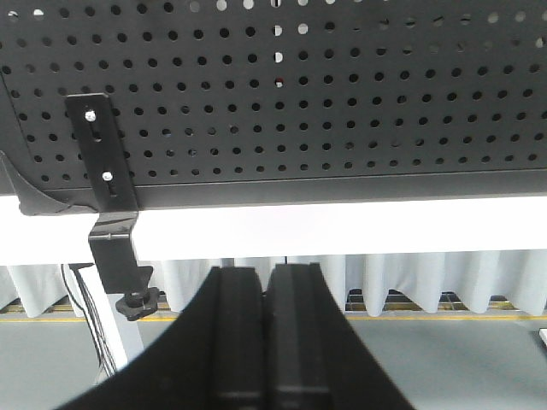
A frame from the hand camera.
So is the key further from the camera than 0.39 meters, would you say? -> Not visible.
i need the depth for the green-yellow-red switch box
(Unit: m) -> No green-yellow-red switch box visible.
